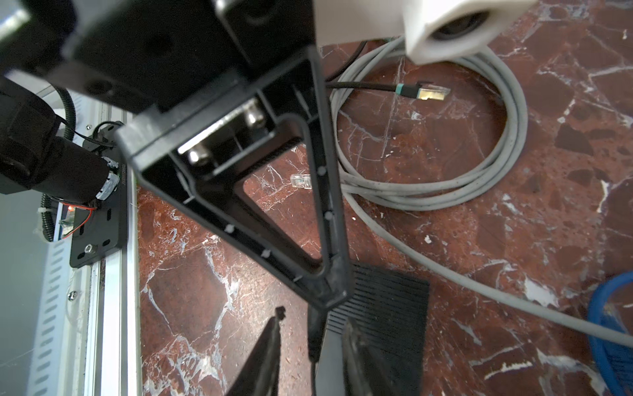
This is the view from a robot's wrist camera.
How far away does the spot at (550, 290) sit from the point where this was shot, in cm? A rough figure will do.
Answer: 16
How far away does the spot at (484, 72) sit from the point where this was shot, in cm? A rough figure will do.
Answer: 23
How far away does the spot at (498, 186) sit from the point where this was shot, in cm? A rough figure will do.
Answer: 19
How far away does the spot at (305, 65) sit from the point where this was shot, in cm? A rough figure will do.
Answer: 6
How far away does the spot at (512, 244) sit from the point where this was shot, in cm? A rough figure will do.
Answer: 18
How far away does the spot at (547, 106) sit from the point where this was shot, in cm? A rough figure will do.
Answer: 21
